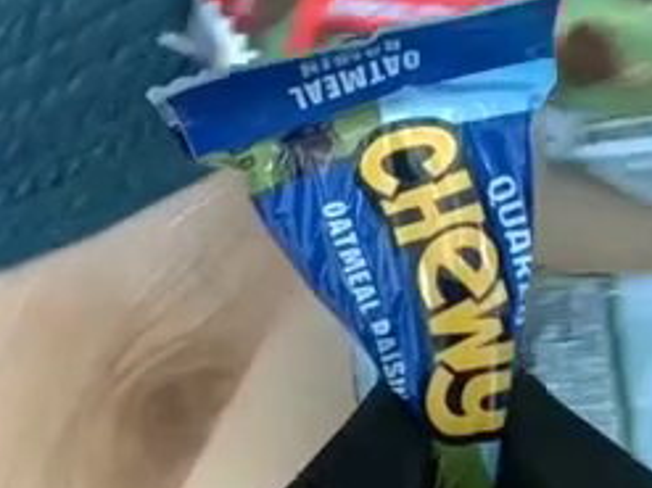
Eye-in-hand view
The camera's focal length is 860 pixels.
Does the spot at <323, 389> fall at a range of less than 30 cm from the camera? Yes
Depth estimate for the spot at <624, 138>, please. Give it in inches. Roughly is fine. ~4 in
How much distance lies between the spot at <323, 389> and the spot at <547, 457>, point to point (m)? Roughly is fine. ~0.06 m
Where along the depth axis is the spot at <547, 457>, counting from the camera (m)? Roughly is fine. ~0.08 m
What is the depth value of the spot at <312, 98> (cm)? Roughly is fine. ~9 cm
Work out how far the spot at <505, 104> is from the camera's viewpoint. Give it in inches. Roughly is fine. ~4 in
